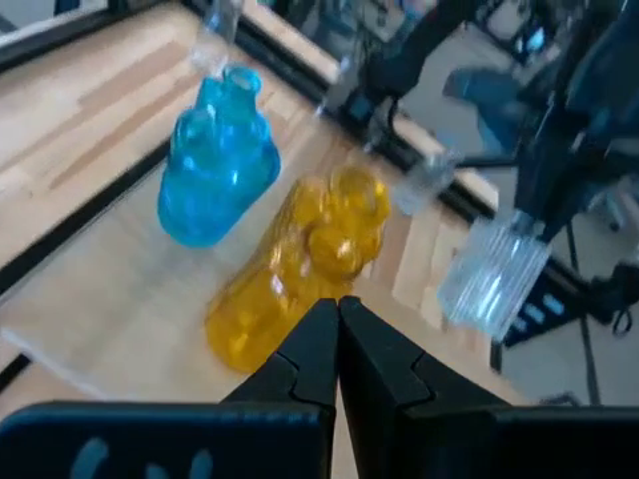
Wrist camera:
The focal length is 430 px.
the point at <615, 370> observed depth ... 2.510 meters
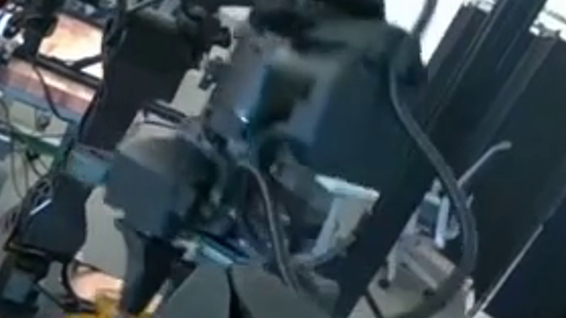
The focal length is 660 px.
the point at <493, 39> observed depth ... 0.739 meters
